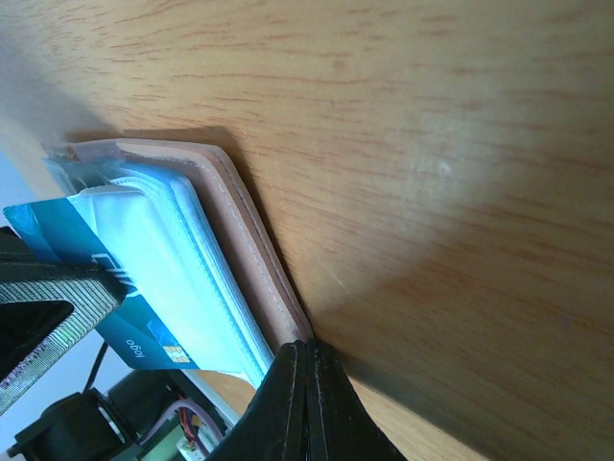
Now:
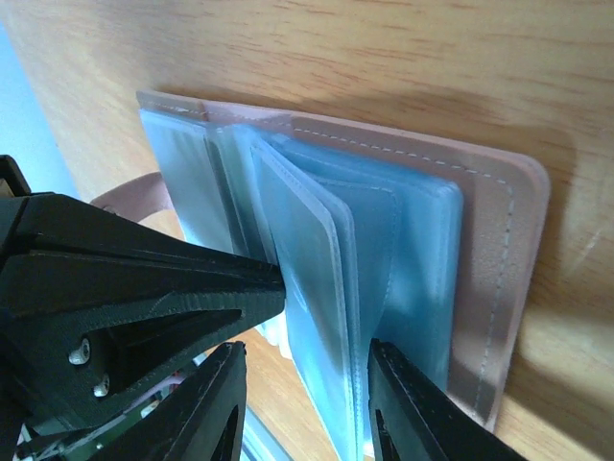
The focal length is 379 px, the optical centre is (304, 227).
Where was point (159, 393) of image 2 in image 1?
[169, 419]
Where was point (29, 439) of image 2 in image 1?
out of view
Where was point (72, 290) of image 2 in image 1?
out of view
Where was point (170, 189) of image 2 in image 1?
hidden
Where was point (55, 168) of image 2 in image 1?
hidden
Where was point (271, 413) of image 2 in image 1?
hidden
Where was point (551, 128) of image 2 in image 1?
[227, 137]
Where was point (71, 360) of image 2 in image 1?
out of view
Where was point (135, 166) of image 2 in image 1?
hidden
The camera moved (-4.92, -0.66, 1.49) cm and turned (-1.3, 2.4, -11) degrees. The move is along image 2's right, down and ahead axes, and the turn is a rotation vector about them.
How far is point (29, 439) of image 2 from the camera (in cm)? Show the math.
In image 1: out of view, so can't triangulate
Depth by eye: about 30.8 cm
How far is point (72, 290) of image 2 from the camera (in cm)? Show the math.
In image 1: out of view, so can't triangulate
Depth by eye: about 9.3 cm
